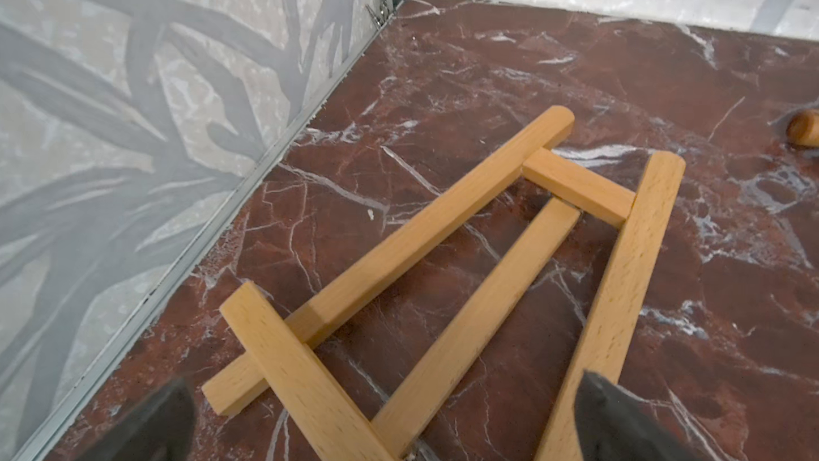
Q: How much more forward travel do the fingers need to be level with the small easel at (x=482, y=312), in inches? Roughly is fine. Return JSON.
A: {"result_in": 4}
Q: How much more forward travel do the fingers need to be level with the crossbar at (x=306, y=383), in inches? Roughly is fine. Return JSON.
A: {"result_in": 2}
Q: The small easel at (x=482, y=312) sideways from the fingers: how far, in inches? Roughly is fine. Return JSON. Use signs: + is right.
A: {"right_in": 2}
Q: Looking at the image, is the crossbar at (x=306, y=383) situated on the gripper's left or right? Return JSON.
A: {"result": "left"}
